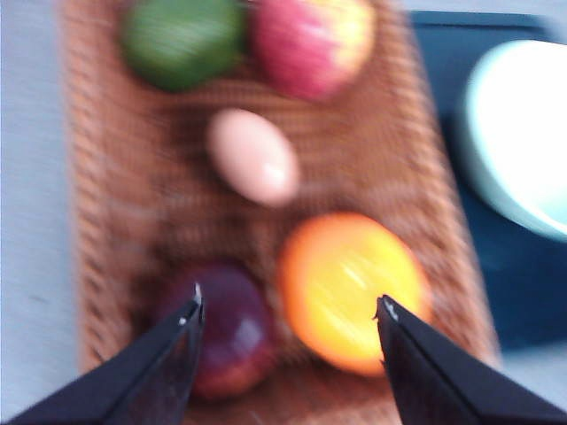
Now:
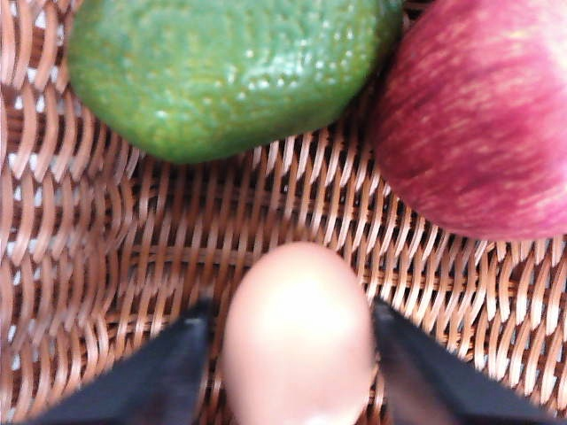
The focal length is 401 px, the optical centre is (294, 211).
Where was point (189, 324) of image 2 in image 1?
on the gripper
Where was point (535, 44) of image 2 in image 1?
out of view
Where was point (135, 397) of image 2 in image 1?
on the gripper
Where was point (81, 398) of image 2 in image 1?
on the gripper
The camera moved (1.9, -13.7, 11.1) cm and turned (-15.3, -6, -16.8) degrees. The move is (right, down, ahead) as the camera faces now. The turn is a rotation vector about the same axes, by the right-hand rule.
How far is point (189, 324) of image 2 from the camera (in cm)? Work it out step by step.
Match in image 1: it moves with the camera, so can't triangulate
Depth by eye ≈ 10.5 cm
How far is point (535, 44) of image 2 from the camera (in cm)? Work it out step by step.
Match in image 1: out of view, so can't triangulate
Depth by eye ≈ 7.3 cm
